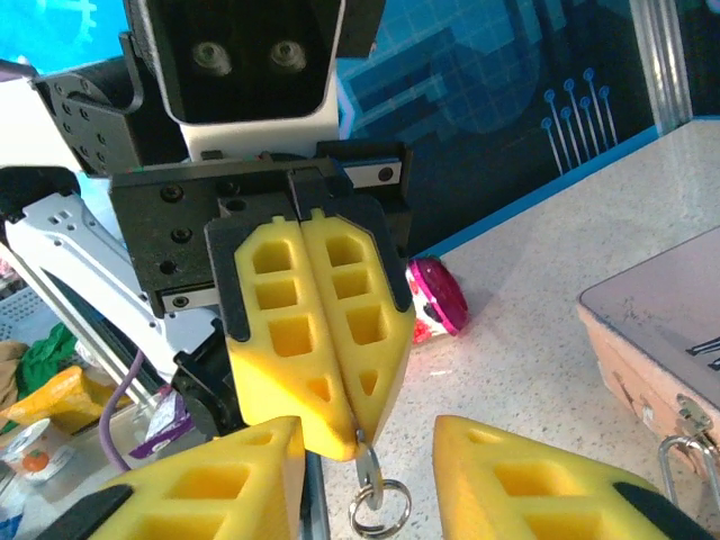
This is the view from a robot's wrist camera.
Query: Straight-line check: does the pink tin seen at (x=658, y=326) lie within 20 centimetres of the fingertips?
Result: No.
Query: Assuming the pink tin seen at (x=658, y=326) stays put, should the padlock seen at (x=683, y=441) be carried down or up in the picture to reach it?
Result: Up.
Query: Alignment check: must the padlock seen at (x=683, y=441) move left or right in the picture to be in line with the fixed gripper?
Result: Left.
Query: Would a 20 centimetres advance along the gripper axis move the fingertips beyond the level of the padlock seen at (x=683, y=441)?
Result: Yes.
